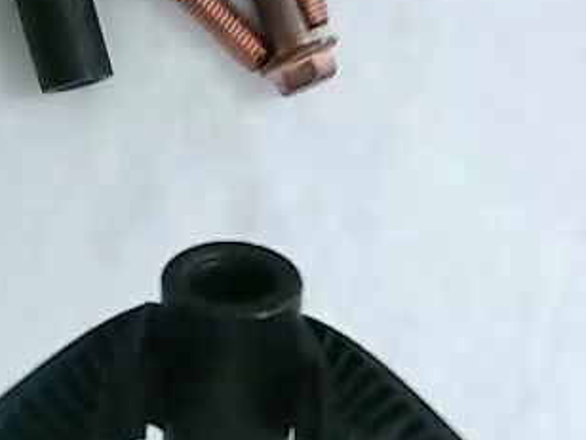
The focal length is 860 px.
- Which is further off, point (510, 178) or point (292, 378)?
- point (510, 178)
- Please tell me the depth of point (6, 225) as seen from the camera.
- 21.2 cm
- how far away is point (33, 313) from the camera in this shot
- 21.5 cm
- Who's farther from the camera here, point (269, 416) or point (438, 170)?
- point (438, 170)
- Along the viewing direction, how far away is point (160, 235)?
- 22.1 cm
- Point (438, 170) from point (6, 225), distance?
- 11.5 cm
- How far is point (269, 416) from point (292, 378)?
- 0.7 cm
